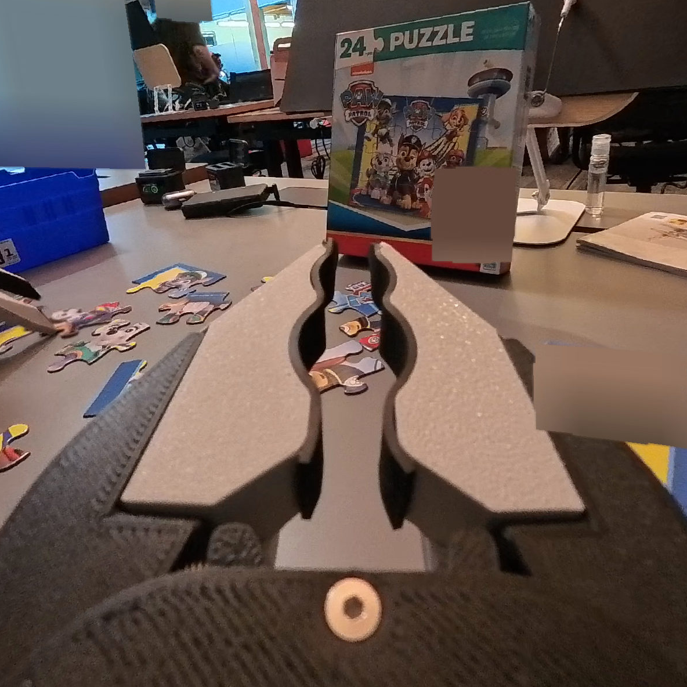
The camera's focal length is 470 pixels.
**Question:** Checking: how far is point <234, 255> from my camera right now in centimeters? Just the number.
**Answer:** 53.9

**Question:** In terms of distance to the camera, which is greater: point <492, 121> or point <396, 209>?
**Answer:** point <396, 209>

**Question:** Is point <214, 83> or point <192, 472> the nearer one?
**Answer:** point <192, 472>

